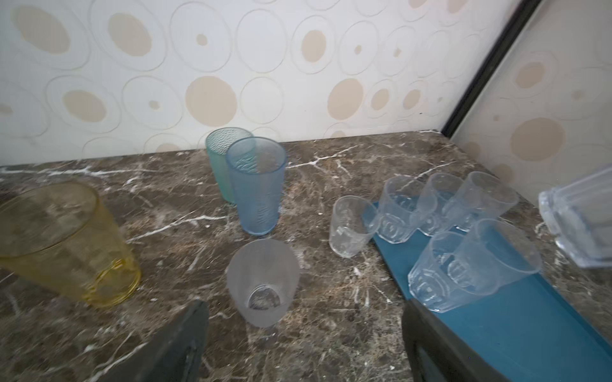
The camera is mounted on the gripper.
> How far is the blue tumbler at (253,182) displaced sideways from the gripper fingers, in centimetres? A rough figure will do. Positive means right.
-6
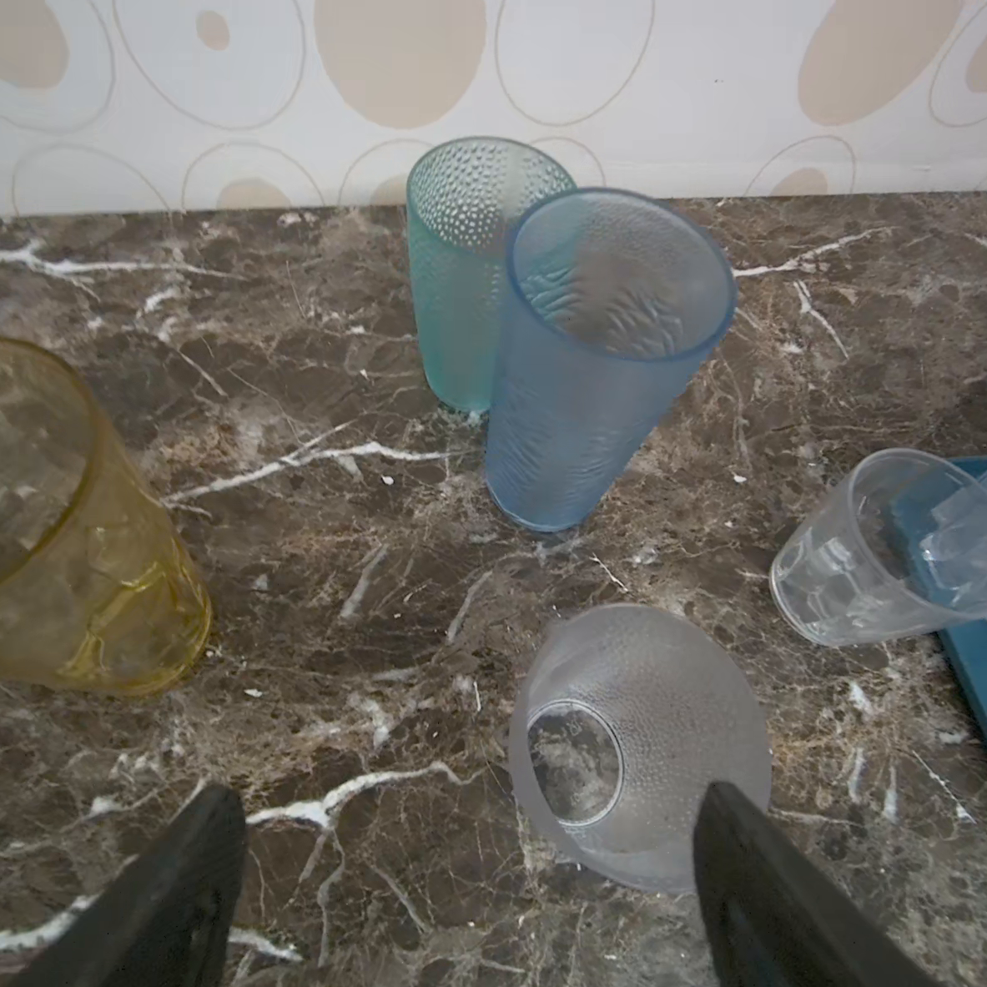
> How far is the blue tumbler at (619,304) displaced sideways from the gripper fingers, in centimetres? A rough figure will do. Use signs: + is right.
6
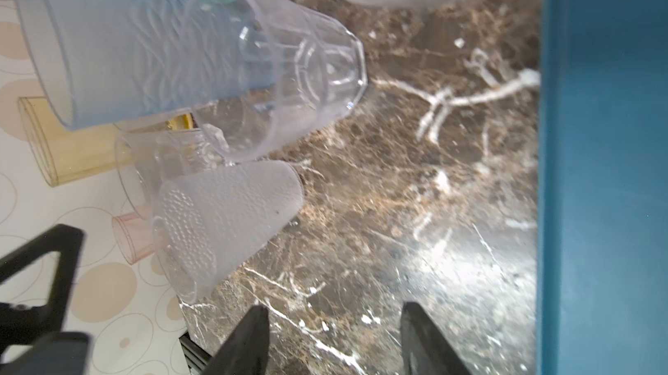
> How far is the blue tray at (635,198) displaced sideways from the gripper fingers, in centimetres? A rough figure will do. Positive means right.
13
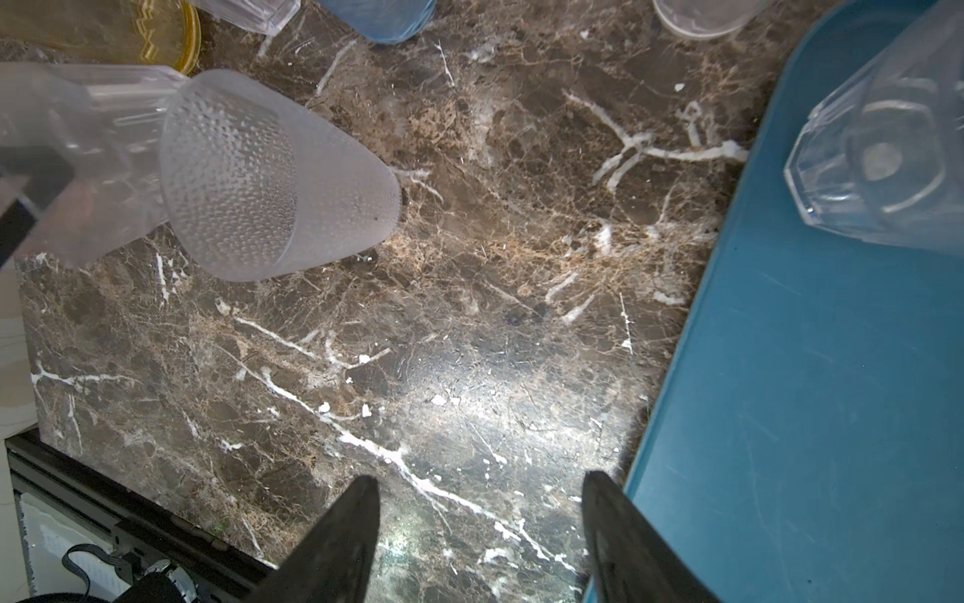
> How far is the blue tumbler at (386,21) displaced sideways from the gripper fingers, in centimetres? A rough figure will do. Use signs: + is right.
-5
